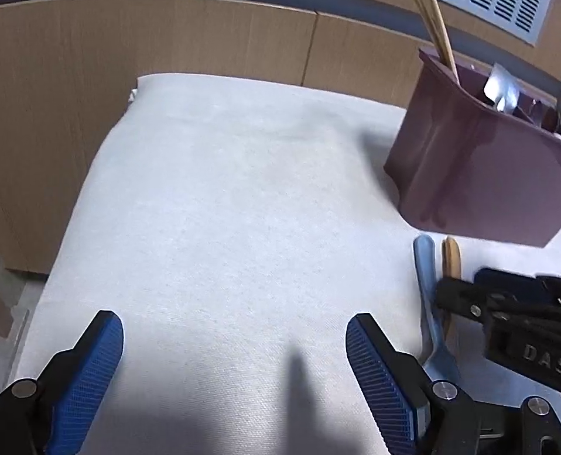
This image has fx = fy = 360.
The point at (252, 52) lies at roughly 13.2 inches from the camera.
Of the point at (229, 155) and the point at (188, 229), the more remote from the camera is the point at (229, 155).
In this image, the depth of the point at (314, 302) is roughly 7.2 inches.
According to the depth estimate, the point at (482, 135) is 7.2 inches from the camera.
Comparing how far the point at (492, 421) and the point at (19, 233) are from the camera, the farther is the point at (19, 233).
